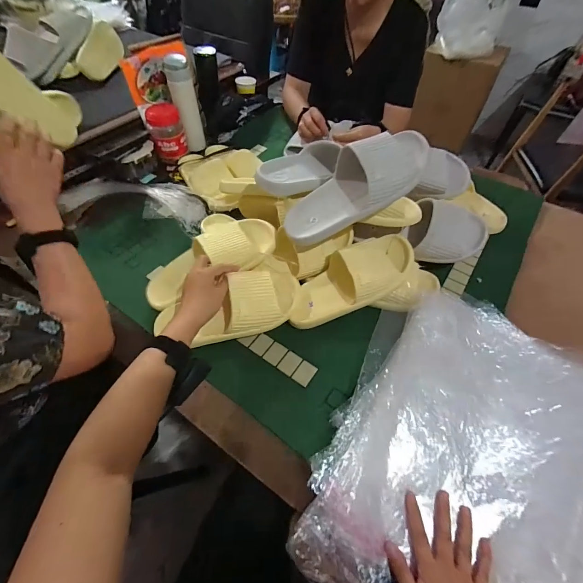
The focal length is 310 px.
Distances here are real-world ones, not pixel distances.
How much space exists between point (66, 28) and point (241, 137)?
0.568 metres

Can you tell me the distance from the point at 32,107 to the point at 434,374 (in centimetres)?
82.3

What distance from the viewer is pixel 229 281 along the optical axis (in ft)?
1.697

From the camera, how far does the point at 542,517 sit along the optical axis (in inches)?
15.37

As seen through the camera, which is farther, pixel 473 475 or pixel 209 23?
pixel 209 23

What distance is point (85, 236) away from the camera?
2.208ft

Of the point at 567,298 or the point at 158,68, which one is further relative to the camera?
the point at 158,68

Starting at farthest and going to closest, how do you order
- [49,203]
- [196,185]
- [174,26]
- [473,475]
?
1. [174,26]
2. [196,185]
3. [49,203]
4. [473,475]

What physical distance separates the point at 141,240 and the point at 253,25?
1.067 meters

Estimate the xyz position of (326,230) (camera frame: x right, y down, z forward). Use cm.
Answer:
(5.7, -10.0, 51.1)

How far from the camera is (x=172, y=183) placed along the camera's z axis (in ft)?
2.603

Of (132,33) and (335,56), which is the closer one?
(335,56)

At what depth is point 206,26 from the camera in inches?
50.64

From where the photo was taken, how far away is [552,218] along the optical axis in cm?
69.3

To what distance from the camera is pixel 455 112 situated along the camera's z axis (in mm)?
1685

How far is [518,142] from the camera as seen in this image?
1324 mm

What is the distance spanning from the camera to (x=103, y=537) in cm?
23.5

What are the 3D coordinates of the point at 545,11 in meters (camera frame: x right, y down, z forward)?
(1.281, -1.415, 1.567)

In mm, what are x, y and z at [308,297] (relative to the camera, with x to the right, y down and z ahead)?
(31, 11, 567)

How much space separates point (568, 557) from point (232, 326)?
509 mm

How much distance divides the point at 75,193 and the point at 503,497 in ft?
3.394

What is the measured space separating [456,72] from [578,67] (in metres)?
0.499

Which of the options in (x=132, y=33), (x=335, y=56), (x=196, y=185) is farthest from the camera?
(x=132, y=33)
